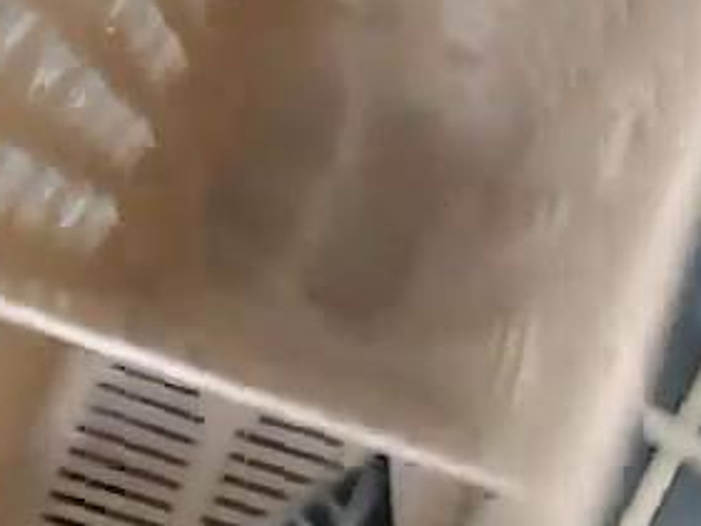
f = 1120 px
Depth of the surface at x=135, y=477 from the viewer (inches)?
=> 9.7
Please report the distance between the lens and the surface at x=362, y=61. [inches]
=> 10.5
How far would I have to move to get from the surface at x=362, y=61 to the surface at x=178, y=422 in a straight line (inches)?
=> 3.6
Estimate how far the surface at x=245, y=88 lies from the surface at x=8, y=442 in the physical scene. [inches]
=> 3.6
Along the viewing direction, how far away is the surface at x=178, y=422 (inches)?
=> 9.7
